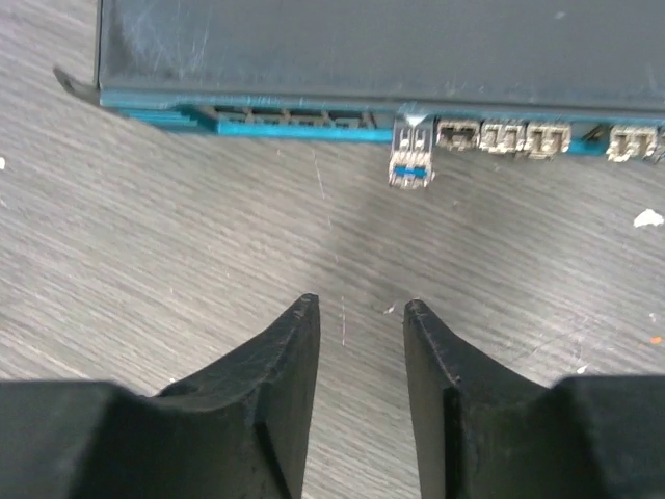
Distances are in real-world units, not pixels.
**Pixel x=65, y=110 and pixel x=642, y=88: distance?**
22.4 centimetres

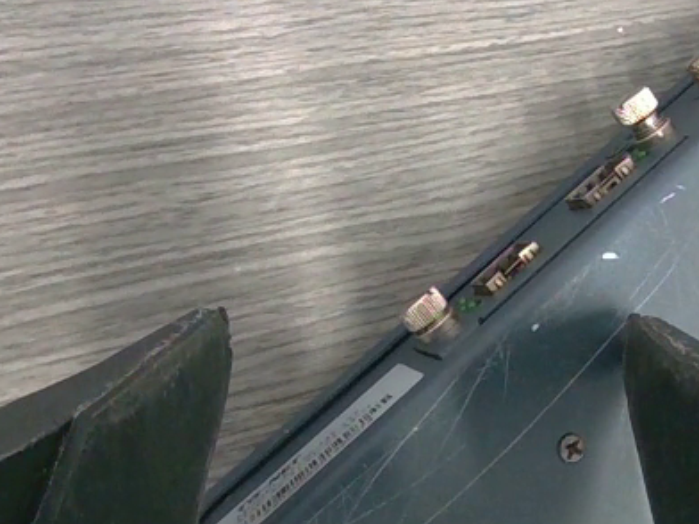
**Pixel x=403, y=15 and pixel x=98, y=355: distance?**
10.5 centimetres

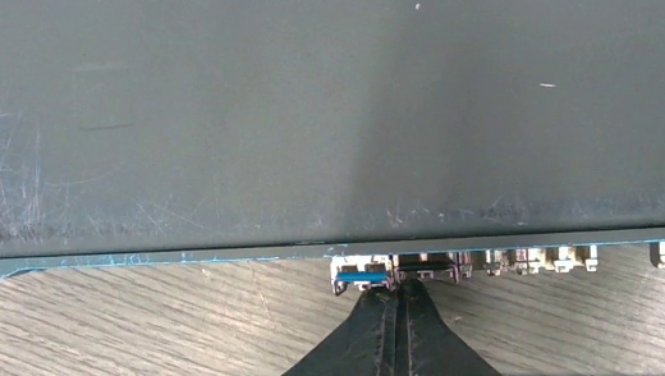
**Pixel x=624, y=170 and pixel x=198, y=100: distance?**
8.7 centimetres

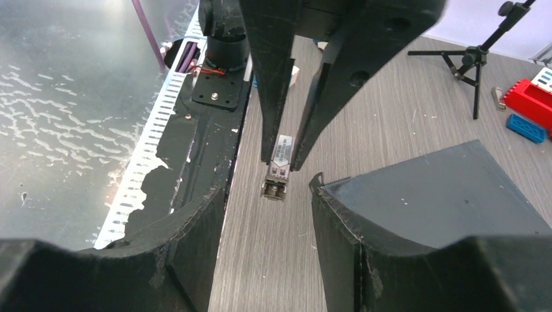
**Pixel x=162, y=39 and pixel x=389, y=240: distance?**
51.5 centimetres

